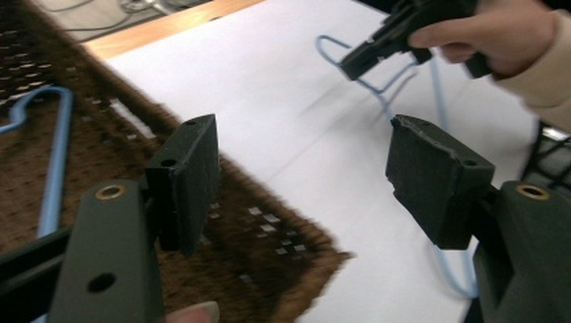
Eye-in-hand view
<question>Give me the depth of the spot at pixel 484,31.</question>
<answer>25 cm from the camera.</answer>
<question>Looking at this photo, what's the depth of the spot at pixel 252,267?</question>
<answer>21 cm or so.</answer>
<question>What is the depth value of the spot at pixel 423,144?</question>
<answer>9 cm from the camera.</answer>
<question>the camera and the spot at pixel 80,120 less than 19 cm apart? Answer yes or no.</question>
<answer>no</answer>
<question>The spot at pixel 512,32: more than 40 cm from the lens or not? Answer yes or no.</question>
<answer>no</answer>
